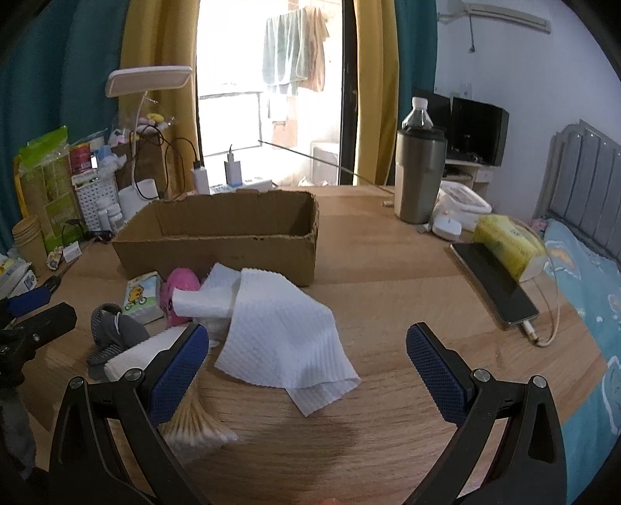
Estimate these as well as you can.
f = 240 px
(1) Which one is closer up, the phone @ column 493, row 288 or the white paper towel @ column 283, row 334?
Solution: The white paper towel
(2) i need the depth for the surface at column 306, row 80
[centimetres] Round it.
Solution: ~137 centimetres
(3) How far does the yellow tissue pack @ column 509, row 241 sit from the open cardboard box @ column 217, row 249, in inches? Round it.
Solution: ~15 inches
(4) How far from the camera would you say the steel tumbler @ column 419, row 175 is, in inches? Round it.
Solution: ~13 inches
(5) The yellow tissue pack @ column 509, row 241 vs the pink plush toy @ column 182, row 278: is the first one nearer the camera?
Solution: No
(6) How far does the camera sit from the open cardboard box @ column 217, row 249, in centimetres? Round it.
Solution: ~23 centimetres
